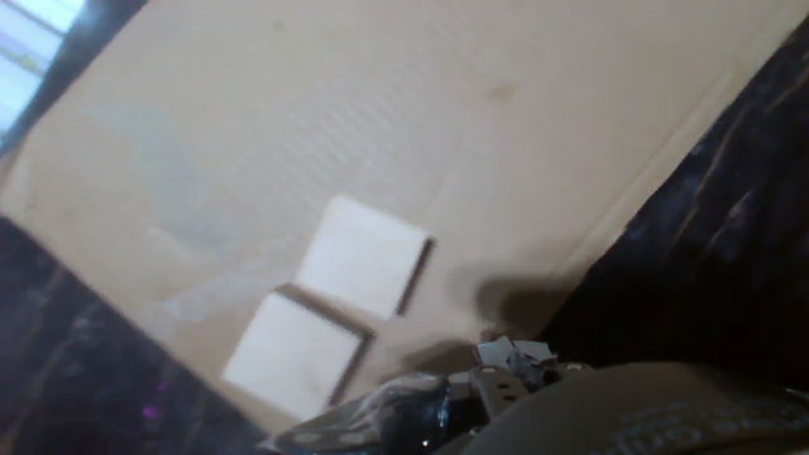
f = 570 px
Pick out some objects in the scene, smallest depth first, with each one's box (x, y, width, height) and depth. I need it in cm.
white square block: [222, 293, 140, 129], 27.7 cm
white square block: [295, 196, 134, 124], 28.1 cm
brown cardboard sheet: [0, 0, 809, 430], 32.9 cm

